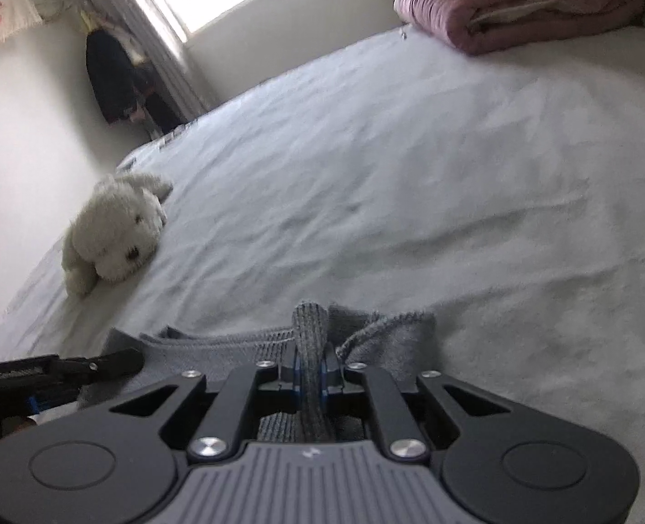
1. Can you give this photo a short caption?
A black gripper pinches grey knit fabric on a bed.
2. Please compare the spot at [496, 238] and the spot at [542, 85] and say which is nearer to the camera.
spot at [496, 238]
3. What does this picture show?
A black two-jawed gripper holds a piece of grey ribbed fabric over a bed with a pale sheet, with a white stuffed animal to the left and a folded pinkish-purple blanket at the top right.
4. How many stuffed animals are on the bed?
Just one.
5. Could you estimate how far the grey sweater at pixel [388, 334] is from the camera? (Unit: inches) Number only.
6
